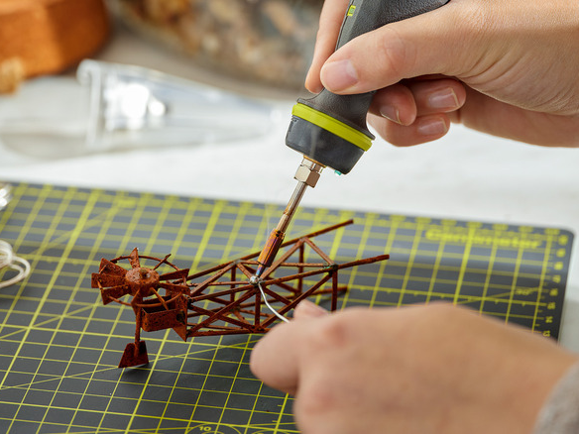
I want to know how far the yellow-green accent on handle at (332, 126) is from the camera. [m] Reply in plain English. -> Approximately 0.501 metres.
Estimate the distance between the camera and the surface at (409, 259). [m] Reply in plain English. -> I'd say 0.598 metres.
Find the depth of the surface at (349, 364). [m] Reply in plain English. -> Looks like 0.401 metres.
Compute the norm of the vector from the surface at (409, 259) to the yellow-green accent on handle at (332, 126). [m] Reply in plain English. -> It comes to 0.117 metres.
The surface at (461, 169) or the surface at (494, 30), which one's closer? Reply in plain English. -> I'd say the surface at (494, 30).
